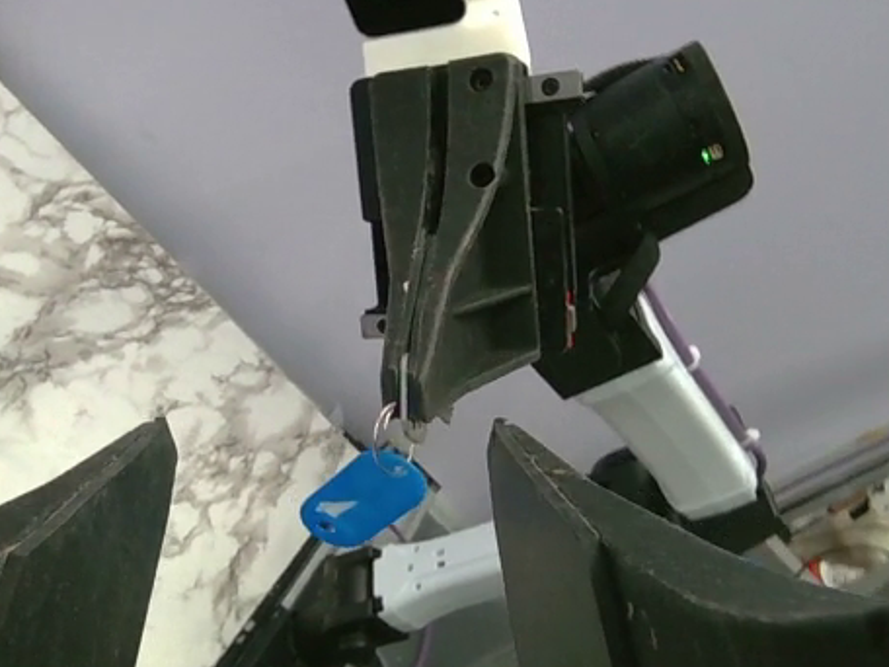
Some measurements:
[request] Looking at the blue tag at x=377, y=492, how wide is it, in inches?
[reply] 0.8 in
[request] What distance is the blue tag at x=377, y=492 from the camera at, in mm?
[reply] 209 mm
